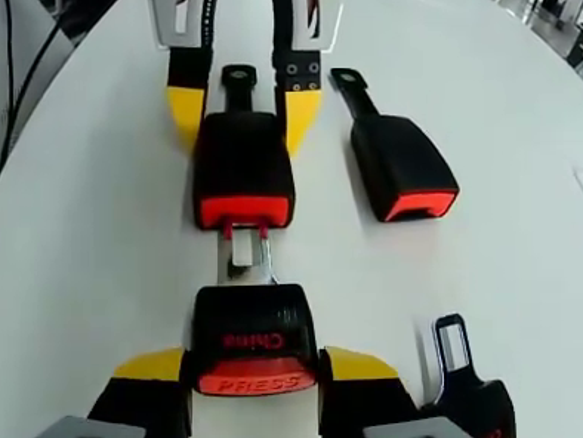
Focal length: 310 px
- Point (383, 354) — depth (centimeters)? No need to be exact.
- Somewhere near 14 centimeters.
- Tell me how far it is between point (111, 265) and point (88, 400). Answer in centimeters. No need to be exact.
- Best guess: 7 centimeters.
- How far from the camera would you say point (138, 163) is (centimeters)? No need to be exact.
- That's 18 centimeters.
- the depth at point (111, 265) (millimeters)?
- The depth is 142 millimeters.
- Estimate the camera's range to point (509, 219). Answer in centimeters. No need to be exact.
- Point (509, 219) sits about 21 centimeters away.
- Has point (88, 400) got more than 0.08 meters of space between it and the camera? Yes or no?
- Yes.
